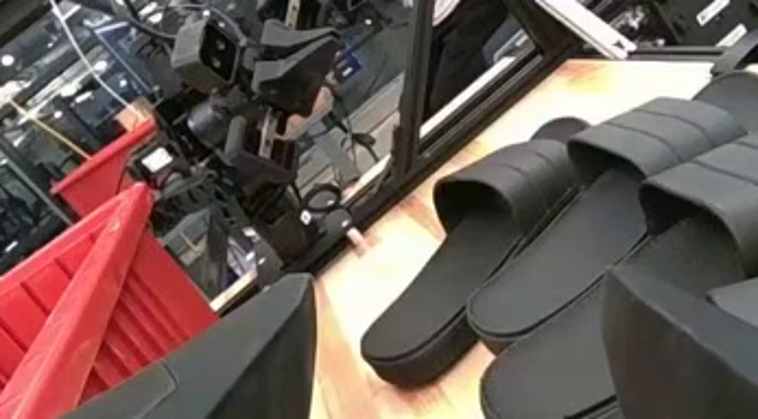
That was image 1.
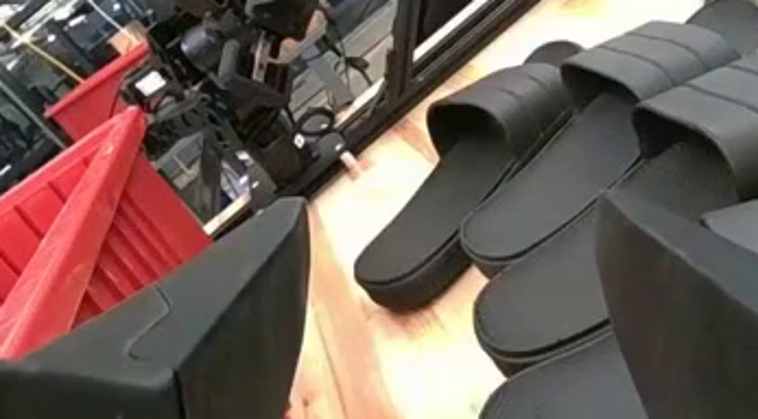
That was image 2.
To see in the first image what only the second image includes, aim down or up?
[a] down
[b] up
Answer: a
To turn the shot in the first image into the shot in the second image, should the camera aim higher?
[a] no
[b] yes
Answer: a
